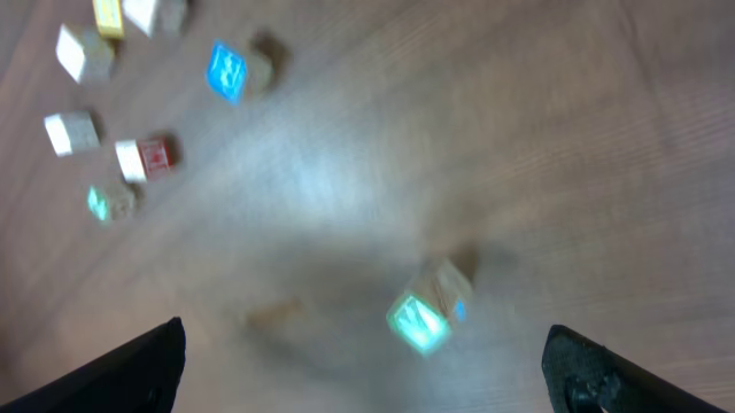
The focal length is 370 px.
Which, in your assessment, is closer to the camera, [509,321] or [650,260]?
[650,260]

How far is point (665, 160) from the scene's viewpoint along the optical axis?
19.7 centimetres

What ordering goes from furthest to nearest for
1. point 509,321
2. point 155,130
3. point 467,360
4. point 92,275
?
1. point 92,275
2. point 155,130
3. point 467,360
4. point 509,321

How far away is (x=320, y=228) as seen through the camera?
1.004 feet

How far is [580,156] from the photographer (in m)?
0.213

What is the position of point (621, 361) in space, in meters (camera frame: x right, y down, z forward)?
(0.050, 0.030, 0.072)

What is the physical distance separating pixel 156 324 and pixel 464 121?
1.433 ft

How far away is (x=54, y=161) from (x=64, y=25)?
0.189 m

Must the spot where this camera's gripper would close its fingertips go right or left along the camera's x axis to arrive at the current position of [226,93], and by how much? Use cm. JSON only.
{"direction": "left", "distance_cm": 9.8}

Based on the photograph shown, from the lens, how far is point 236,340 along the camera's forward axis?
40.0 centimetres

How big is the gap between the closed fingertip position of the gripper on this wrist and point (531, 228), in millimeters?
179

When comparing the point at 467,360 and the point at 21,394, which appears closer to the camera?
the point at 467,360

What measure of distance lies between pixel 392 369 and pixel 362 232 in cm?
12.8

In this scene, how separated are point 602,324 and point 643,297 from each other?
0.098ft

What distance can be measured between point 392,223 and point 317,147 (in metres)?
0.081

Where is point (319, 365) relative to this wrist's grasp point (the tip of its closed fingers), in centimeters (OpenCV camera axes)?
(-4.2, 11.9, 26.3)

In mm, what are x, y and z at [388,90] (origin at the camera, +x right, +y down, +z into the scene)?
(17, -77, 248)

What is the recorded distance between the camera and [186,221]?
14.70 inches

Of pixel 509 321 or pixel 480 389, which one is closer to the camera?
pixel 509 321

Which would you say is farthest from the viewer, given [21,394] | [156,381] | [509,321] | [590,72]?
[21,394]

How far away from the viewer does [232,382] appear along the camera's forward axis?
42.8 centimetres

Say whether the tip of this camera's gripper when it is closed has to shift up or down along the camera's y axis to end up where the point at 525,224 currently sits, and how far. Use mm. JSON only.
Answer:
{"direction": "up", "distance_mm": 23}

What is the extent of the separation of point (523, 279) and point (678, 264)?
3.29 inches

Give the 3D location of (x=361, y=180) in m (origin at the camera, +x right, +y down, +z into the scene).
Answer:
(-0.002, -0.019, 0.277)

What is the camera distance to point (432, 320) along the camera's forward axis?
219 mm

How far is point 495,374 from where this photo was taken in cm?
28.1

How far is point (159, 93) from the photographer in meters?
0.335
